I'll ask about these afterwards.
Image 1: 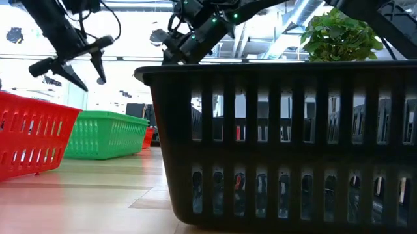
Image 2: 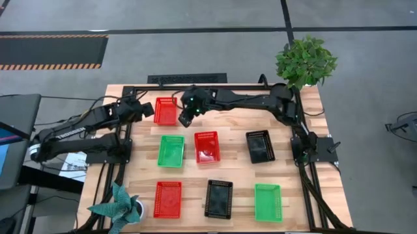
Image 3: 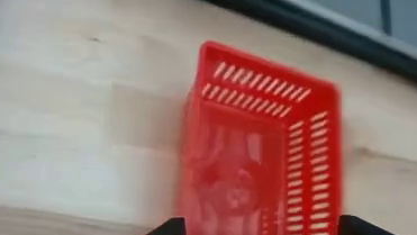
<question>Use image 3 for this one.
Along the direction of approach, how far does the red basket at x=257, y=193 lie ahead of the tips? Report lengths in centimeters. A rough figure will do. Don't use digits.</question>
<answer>Seventeen centimetres.</answer>
